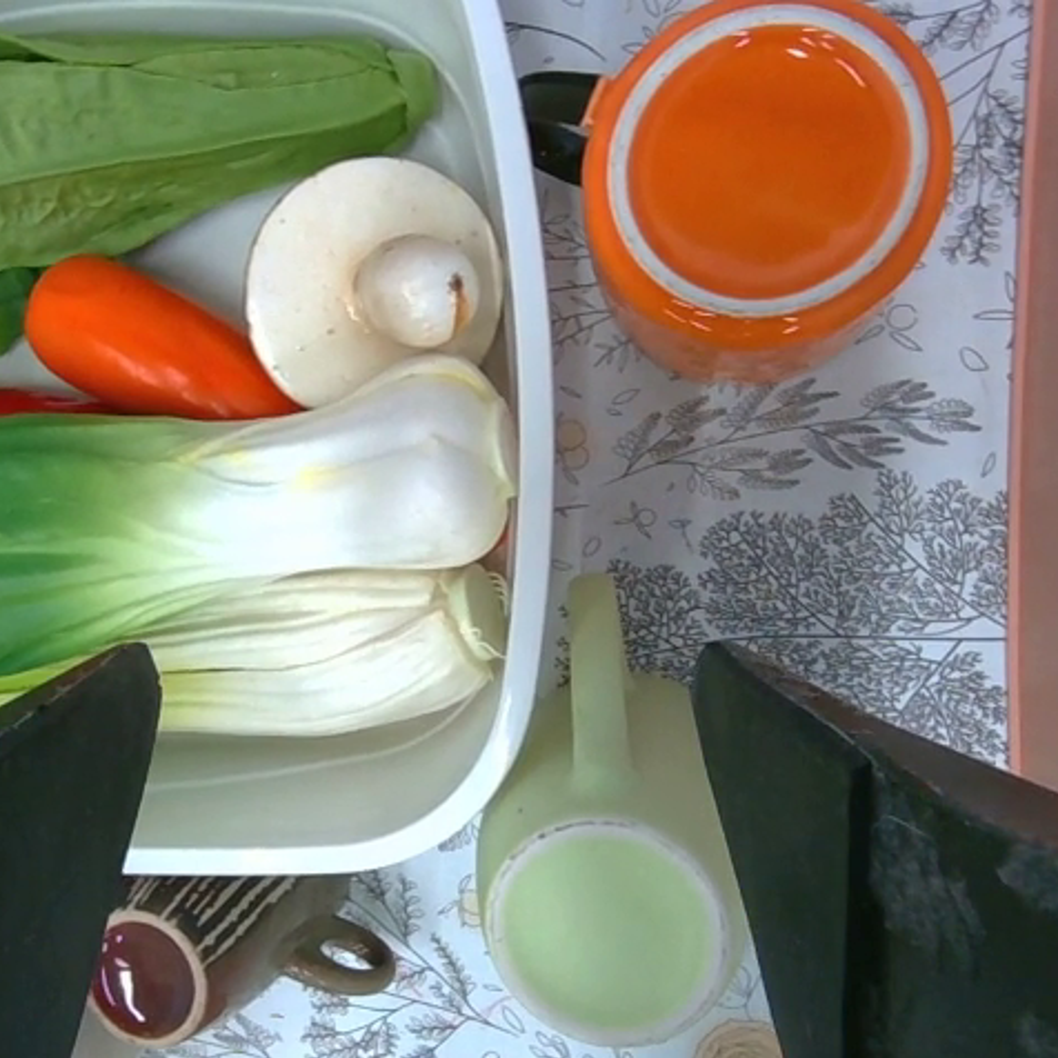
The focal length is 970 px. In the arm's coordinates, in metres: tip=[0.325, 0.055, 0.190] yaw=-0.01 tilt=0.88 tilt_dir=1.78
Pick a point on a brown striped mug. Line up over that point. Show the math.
Brown striped mug: at (207, 934)
Spot straight below the gripper: (528, 606)
Gap right in the image ≈ -0.093 m
Gap up in the image ≈ -0.096 m
Image right, in the arm's axes = (cos(yaw), sin(yaw)) = (cos(-0.01), sin(-0.01)) = (1.000, -0.010)
Image up, in the arm's axes = (-sin(yaw), cos(yaw)) = (0.010, 1.000)
Move = gap right × image right + gap up × image up = -0.093 × (1.000, -0.010) + (-0.096) × (0.010, 1.000) = (-0.094, -0.095) m
Goal = tip + move = (0.325, 0.055) + (-0.094, -0.095) = (0.231, -0.040) m
Length of the move = √((-0.094)² + (-0.095)²) = 0.134 m
Lined up to begin with (within 0.02 m)? 0.134 ≥ 0.02, so no
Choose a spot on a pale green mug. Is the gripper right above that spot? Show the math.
Pale green mug: at (612, 921)
Spot straight below the gripper: (528, 606)
Gap right in the image ≈ 0.023 m
Gap up in the image ≈ -0.072 m
Image right, in the arm's axes = (cos(yaw), sin(yaw)) = (cos(-0.01), sin(-0.01)) = (1.000, -0.010)
Image up, in the arm's axes = (-sin(yaw), cos(yaw)) = (0.010, 1.000)
Move = gap right × image right + gap up × image up = 0.023 × (1.000, -0.010) + (-0.072) × (0.010, 1.000) = (0.022, -0.072) m
Goal = tip + move = (0.325, 0.055) + (0.022, -0.072) = (0.347, -0.017) m
Length of the move = √(0.022² + (-0.072)²) = 0.075 m
Lined up (within 0.02 m)? 0.075 ≥ 0.02, so no
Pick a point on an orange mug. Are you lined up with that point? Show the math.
Orange mug: at (756, 150)
Spot straight below the gripper: (528, 606)
Gap right in the image ≈ 0.056 m
Gap up in the image ≈ 0.107 m
Image right, in the arm's axes = (cos(yaw), sin(yaw)) = (cos(-0.01), sin(-0.01)) = (1.000, -0.010)
Image up, in the arm's axes = (-sin(yaw), cos(yaw)) = (0.010, 1.000)
Move = gap right × image right + gap up × image up = 0.056 × (1.000, -0.010) + 0.107 × (0.010, 1.000) = (0.057, 0.106) m
Goal = tip + move = (0.325, 0.055) + (0.057, 0.106) = (0.382, 0.161) m
Length of the move = √(0.057² + 0.106²) = 0.120 m
Lined up (within 0.02 m)? 0.120 ≥ 0.02, so no
